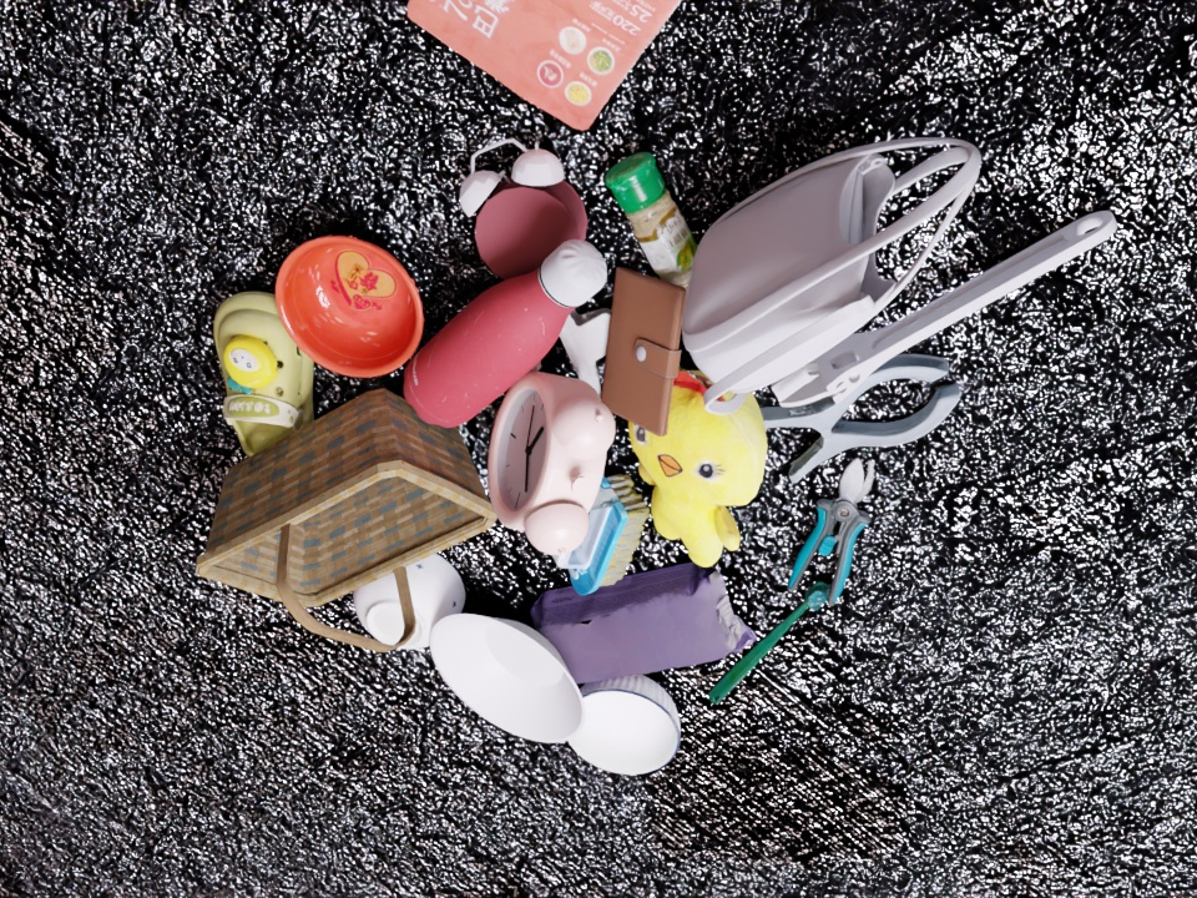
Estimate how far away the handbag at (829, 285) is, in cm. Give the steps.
Edge pixels: (684, 345), (977, 150)
True size parallel to the image plane ≈ 24.3 cm
Size in pixels = √((977 − 684)² + (345 − 150)²) = 352 px
Focal length ≈ 1140 px
Depth = focal length × true size / size in pixels = 1140 × 24.3 / 352 = 78.7 cm
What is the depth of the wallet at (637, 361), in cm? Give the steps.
Edge pixels: (651, 276), (634, 424)
True size parallel to the image plane ≈ 12.0 cm
Size in pixels = √((651 − 634)² + (424 − 276)²) = 149 px
Depth = focal length × true size / size in pixels = 1140 × 12.0 / 149 = 91.8 cm
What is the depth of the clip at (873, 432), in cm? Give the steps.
Edge pixels: (769, 428), (947, 360)
True size parallel to the image plane ≈ 15.8 cm
Size in pixels = √((947 − 769)² + (428 − 360)²) = 191 px
Depth = focal length × true size / size in pixels = 1140 × 15.8 / 191 = 94.3 cm
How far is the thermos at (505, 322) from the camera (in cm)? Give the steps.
Edge pixels: (414, 410), (600, 253)
True size parallel to the image plane ≈ 19.5 cm
Size in pixels = √((600 − 414)² + (410 − 253)²) = 243 px
Depth = focal length × true size / size in pixels = 1140 × 19.5 / 243 = 91.5 cm
